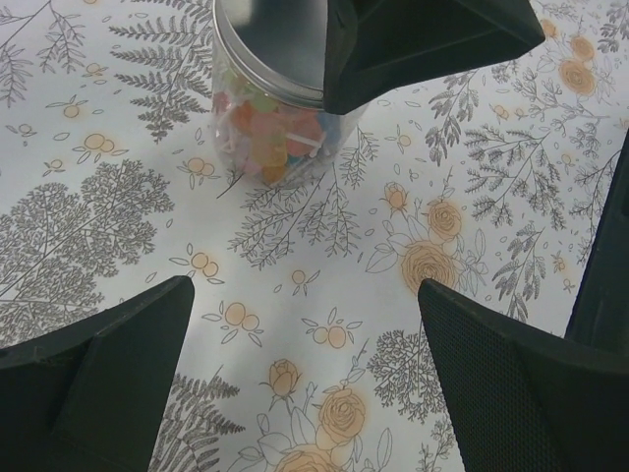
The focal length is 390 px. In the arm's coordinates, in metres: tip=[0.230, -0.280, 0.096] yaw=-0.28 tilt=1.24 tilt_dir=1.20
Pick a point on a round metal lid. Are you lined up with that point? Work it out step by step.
Round metal lid: pixel (273, 39)
Where the gripper would land if lowered straight down: (270, 316)
Gap right in the image ≈ -0.020 m
Gap up in the image ≈ 0.093 m
Image right, in the arm's axes = (cos(yaw), sin(yaw)) = (cos(-0.28), sin(-0.28)) = (0.961, -0.276)
Image up, in the arm's axes = (-sin(yaw), cos(yaw)) = (0.276, 0.961)
Move = gap right × image right + gap up × image up = -0.020 × (0.961, -0.276) + 0.093 × (0.276, 0.961) = (0.006, 0.095) m
Goal = tip + move = (0.230, -0.280) + (0.006, 0.095) = (0.236, -0.185) m
Length of the move = √(0.006² + 0.095²) = 0.095 m
Lined up (within 0.02 m)? 0.095 ≥ 0.02, so no
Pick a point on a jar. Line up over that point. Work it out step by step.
Jar: pixel (273, 133)
Where the gripper would land if lowered straight down: (270, 316)
Gap right in the image ≈ -0.011 m
Gap up in the image ≈ 0.081 m
Image right, in the arm's axes = (cos(yaw), sin(yaw)) = (cos(-0.28), sin(-0.28)) = (0.961, -0.276)
Image up, in the arm's axes = (-sin(yaw), cos(yaw)) = (0.276, 0.961)
Move = gap right × image right + gap up × image up = -0.011 × (0.961, -0.276) + 0.081 × (0.276, 0.961) = (0.012, 0.081) m
Goal = tip + move = (0.230, -0.280) + (0.012, 0.081) = (0.242, -0.199) m
Length of the move = √(0.012² + 0.081²) = 0.082 m
Already lined up (within 0.02 m)? 0.082 ≥ 0.02, so no
